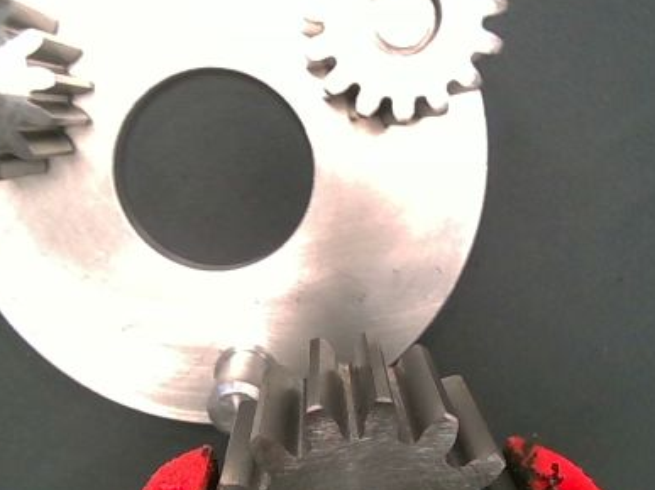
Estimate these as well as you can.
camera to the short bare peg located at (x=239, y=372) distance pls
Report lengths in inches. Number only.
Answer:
6.4
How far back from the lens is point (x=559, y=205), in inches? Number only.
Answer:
6.9
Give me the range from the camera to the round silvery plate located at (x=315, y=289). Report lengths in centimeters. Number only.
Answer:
17.0
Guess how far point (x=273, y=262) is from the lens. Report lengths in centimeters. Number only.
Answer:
16.9
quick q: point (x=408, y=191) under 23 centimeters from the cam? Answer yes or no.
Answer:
yes
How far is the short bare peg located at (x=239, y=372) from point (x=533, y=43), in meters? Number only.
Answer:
0.111
